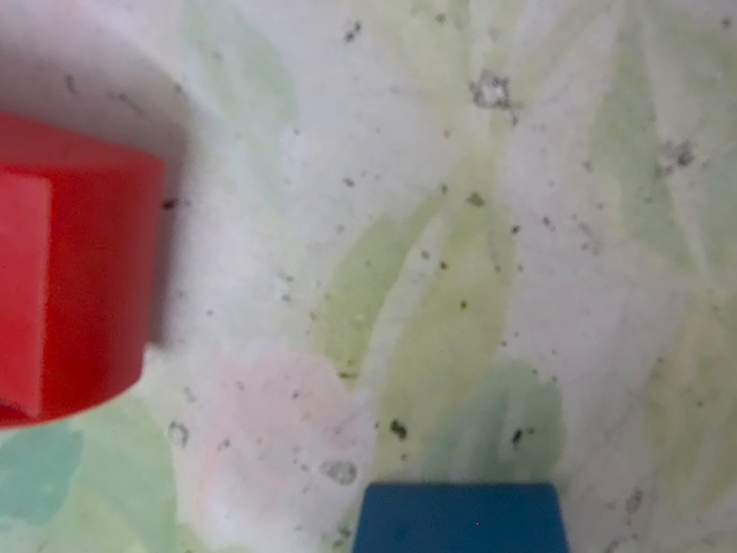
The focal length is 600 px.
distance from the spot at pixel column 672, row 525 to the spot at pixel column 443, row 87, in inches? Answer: About 3.2in
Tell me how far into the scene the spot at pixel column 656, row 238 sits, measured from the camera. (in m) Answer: About 0.083m
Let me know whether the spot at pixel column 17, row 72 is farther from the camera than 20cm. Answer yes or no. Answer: No
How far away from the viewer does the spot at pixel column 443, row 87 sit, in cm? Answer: About 8.0cm
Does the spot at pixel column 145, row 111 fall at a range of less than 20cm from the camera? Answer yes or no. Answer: Yes
